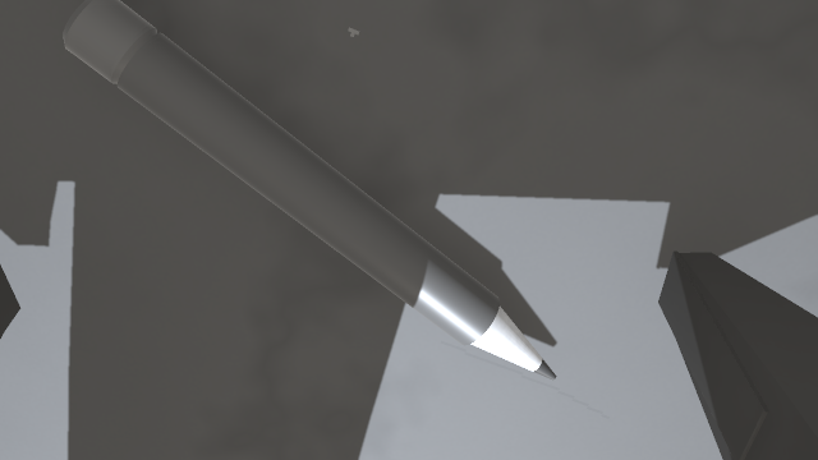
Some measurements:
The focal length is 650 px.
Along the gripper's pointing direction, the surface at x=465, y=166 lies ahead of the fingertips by 0.011 metres.
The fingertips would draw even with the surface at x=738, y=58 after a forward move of 0.013 metres.
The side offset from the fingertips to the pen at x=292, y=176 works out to 0.006 metres to the left.
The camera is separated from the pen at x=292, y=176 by 0.096 metres.
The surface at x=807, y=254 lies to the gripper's right.
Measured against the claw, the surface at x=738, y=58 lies right.
